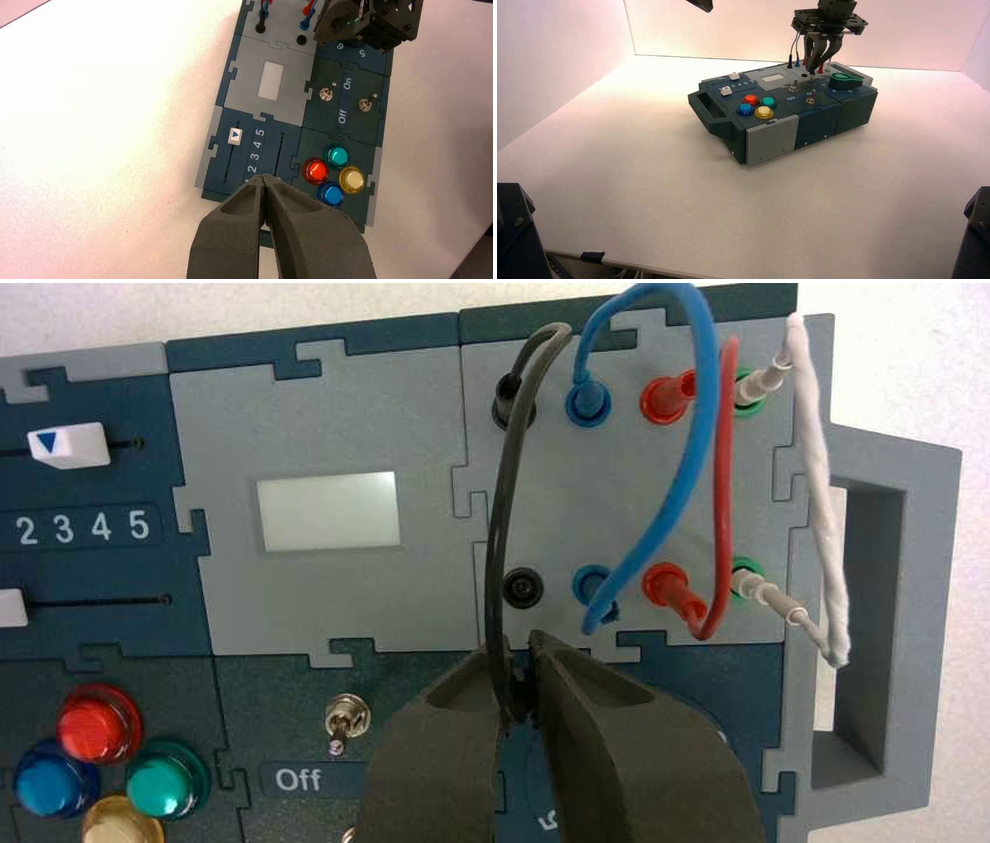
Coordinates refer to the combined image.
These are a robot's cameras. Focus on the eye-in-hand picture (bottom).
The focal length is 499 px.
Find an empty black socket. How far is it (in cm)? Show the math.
Pixel: (522, 588)
Edge pixels: (523, 568), (523, 609)
Size in pixels = 609 - 568 = 41 px
True size: about 1.4 cm
Depth = focal length * true size / size in pixels = 499 * 1.4 / 41 = 17.0 cm
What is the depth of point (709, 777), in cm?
7.1
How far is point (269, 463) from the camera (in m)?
0.168
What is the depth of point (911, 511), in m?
0.149
